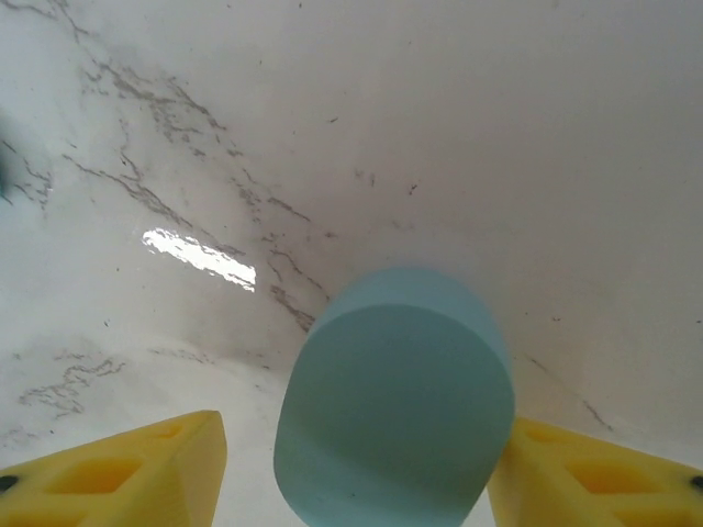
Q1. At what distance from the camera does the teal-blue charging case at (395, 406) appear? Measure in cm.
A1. 7.7

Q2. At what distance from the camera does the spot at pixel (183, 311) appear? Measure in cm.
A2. 10.7

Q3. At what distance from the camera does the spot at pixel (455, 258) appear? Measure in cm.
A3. 8.8

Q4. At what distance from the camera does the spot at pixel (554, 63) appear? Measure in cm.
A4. 7.3

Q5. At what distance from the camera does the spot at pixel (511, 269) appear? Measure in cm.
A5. 8.7

